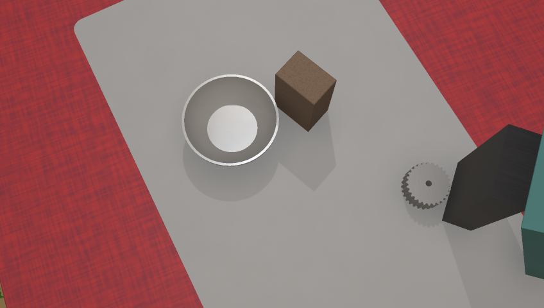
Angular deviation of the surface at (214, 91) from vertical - 37 deg
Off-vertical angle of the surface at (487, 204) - 0 deg
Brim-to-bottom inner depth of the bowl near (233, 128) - 32 mm
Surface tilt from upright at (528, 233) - 0 deg
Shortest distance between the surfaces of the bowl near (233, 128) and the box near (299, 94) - 5 mm
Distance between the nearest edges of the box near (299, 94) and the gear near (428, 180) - 120 mm
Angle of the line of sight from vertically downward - 16 deg
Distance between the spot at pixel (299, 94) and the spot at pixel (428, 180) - 179 mm
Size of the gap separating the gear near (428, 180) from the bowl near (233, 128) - 155 mm
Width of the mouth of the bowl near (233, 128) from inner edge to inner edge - 105 mm
